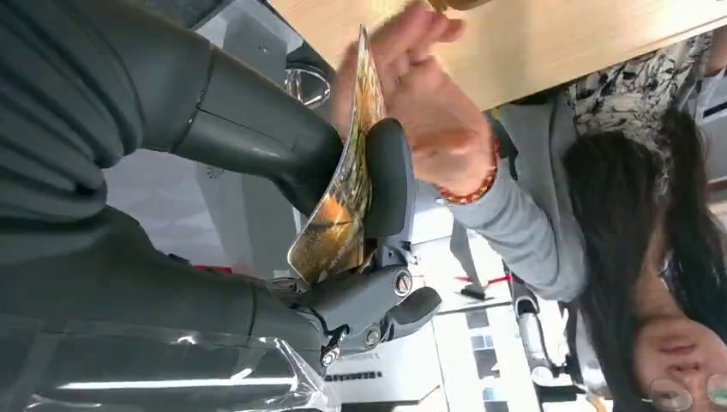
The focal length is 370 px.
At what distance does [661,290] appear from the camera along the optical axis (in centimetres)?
59.4

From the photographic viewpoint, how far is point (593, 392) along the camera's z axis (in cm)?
147.3

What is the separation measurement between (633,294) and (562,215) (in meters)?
0.171

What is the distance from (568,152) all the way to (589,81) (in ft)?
0.431

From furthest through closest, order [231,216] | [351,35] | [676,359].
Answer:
[231,216]
[676,359]
[351,35]

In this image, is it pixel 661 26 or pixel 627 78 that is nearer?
pixel 661 26

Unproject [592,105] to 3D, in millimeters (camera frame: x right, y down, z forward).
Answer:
(394, -178, 633)

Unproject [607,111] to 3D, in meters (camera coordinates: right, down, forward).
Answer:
(0.420, -0.168, 0.635)

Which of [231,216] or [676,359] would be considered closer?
[676,359]

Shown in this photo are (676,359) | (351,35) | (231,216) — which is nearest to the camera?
(351,35)

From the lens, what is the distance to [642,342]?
0.578 meters

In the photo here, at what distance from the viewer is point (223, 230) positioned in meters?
1.059

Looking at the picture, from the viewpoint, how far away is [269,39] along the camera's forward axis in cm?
133.6

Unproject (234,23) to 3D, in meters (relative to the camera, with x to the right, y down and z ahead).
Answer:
(-0.433, -0.618, 1.231)

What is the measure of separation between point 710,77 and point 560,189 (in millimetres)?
330

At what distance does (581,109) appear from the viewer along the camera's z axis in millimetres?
625

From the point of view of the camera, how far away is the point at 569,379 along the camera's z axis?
1.594m

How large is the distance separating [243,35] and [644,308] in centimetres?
131.5

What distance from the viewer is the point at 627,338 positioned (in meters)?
0.586

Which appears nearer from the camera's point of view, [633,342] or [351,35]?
[351,35]

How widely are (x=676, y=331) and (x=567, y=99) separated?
39.9cm

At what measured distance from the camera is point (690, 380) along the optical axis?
1.769 feet

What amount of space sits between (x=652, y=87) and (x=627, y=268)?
0.316 meters
